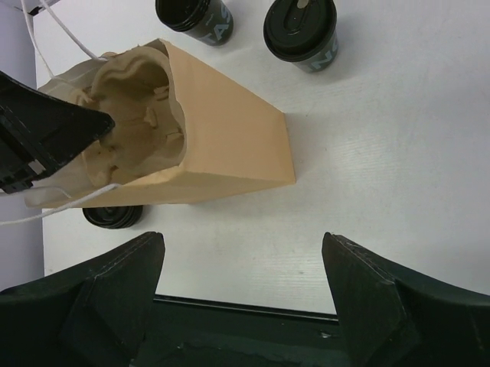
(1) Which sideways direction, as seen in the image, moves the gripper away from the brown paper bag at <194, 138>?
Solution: right
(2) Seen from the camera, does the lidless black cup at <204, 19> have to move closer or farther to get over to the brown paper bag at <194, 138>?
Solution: closer
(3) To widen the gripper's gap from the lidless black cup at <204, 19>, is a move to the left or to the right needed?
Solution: right
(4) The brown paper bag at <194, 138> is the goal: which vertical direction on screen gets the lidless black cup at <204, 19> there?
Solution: down
